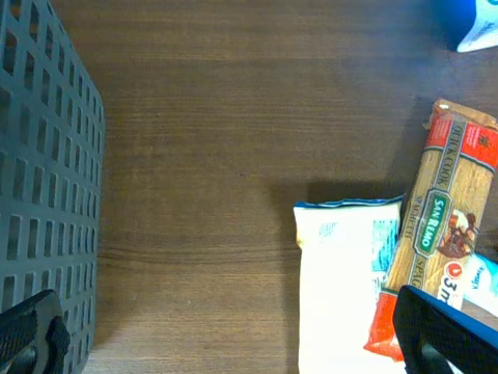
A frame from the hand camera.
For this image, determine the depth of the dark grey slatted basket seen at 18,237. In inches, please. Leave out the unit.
8.0
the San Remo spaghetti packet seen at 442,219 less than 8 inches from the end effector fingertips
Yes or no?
No.
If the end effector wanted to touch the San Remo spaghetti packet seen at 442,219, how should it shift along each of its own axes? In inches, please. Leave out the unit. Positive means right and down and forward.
9.3, 4.9, 9.8
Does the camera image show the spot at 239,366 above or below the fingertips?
Below.
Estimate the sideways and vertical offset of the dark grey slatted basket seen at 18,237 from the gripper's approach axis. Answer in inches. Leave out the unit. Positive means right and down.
-5.1, 1.8
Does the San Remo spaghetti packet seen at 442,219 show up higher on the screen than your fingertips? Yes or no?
Yes.
